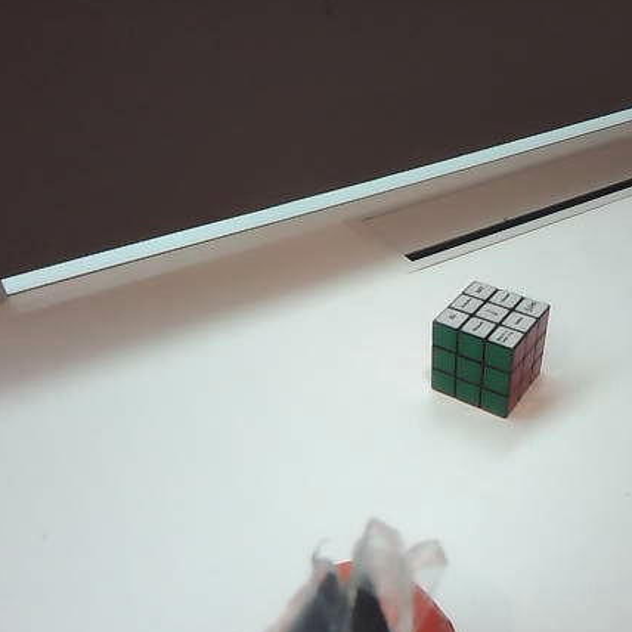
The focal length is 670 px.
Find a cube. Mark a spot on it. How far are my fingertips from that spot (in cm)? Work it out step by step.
Where the fingertips would meet: pixel (344, 604), depth ≈ 9.5 cm
Cube: pixel (490, 332), depth ≈ 41.1 cm
Ahead = object depth - fingertip depth = 41.1 - 9.5 = 31.6 cm
Right of the fingertips ≈ 5.9 cm
Down from the fingertips ≈ -3.9 cm
Straight-line distance = √(ahead² + right² + down²) = √(31.6² + 5.9² + (-3.9)²) = 32.4 cm
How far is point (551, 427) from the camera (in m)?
0.426
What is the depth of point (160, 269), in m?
0.586
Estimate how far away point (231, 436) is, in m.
0.423
